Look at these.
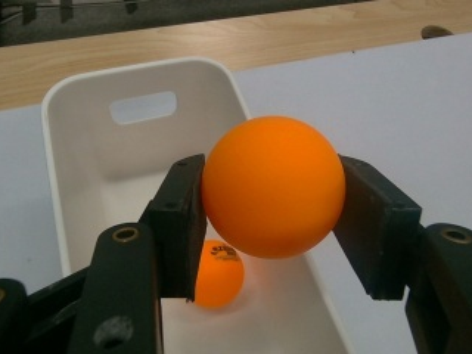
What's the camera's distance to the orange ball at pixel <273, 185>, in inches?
3.2in.

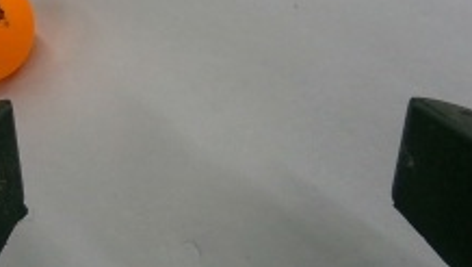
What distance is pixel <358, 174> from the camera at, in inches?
5.4in.

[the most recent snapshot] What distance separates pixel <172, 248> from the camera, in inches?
5.1in.

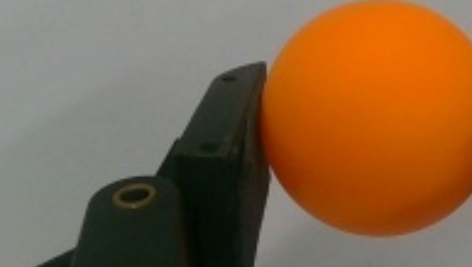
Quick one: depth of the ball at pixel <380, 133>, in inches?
3.1in.

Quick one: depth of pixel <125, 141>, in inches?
7.0in.

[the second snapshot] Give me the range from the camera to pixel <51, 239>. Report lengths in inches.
5.2in.

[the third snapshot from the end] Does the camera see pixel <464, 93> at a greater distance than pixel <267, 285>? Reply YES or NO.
YES.

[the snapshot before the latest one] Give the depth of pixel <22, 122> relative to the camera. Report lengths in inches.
6.0in.

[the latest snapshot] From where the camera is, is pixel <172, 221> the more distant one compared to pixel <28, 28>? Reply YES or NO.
NO.

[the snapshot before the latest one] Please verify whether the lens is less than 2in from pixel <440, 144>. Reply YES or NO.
NO.

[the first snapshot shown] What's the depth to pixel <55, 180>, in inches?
5.4in.

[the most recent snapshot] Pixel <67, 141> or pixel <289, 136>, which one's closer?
Pixel <289, 136>.

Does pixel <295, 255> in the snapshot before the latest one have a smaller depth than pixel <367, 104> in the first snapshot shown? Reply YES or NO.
YES.

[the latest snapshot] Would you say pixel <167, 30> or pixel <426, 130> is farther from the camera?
Pixel <167, 30>.

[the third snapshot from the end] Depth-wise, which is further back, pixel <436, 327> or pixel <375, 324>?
Pixel <375, 324>.

